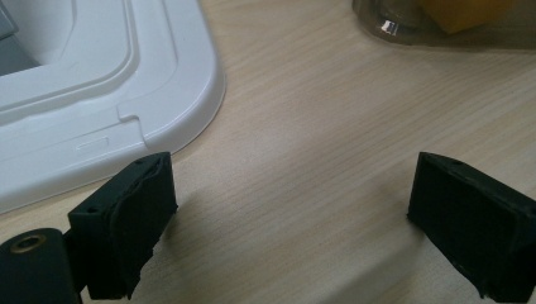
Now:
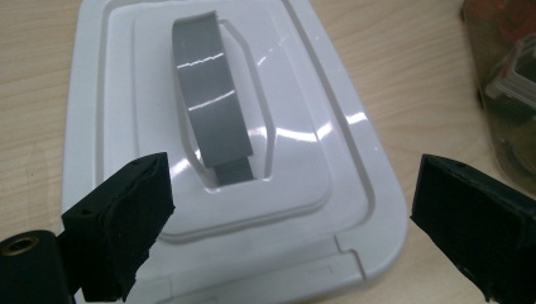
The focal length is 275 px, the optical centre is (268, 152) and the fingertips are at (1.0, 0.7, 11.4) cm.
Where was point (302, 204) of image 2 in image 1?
[92, 80]
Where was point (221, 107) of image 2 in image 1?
out of view
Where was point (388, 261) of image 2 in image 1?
[176, 122]
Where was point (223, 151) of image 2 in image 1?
out of view
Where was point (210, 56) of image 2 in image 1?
out of view
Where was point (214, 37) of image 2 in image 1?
out of view
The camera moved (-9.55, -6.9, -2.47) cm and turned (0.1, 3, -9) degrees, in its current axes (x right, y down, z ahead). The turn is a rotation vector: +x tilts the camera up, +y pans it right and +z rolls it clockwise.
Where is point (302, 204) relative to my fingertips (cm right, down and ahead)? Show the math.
In image 1: (92, 80)
Lens distortion: small
With the camera's turn undone = (92, 80) rotated by (-0.1, -3, 9) degrees = (85, 49)
Disparity in x = 85 - 302 = -217 px
Pixels from centre = 85 - 268 = -183 px
Depth = (focal length · move right - pixels from centre · move ahead) / disparity = (275 · (-9.55) - (-183) · (-2.47)) / (-217) = (-2626.25 - 452.01) / (-217) = -3078.26 / (-217) = 14.2 cm
Right of the camera = (x - centre x) · depth / focal length = (302 - 268) · 14.2 / 275 = 1.8 cm
Down from the camera = (y - centre y) · depth / focal length = (204 - 152) · 14.2 / 275 = 2.7 cm
Offset = (right, down, depth) - fingertips = (1.8, 2.7, 14.2) - (1.0, 0.7, 11.4) = (0.8, 2.0, 2.8) cm
Between the fingers? no
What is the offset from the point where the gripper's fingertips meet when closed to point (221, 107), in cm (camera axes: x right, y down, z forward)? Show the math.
In image 1: out of view, so can't triangulate
Estimated depth ≈ 12.8 cm
Right of the camera = (x - centre x) · depth / focal length = (221 - 268) · 12.8 / 275 = -2.2 cm
Down from the camera = (y - centre y) · depth / focal length = (107 - 152) · 12.8 / 275 = -2.1 cm
Offset = (right, down, depth) - fingertips = (-2.2, -2.1, 12.8) - (1.0, 0.7, 11.4) = (-3.2, -2.8, 1.4) cm
Between the fingers? no
